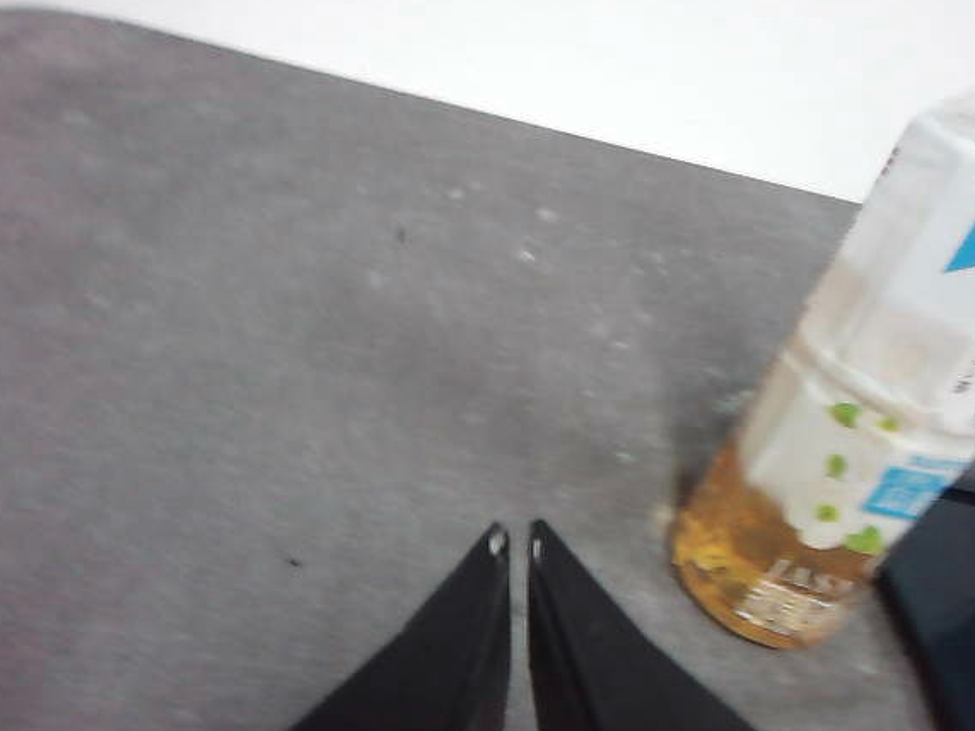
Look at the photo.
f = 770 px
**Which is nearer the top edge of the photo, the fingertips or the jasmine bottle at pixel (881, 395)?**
The jasmine bottle at pixel (881, 395)

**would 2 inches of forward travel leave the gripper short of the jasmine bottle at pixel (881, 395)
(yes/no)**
Yes

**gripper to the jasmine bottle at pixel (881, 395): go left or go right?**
Right

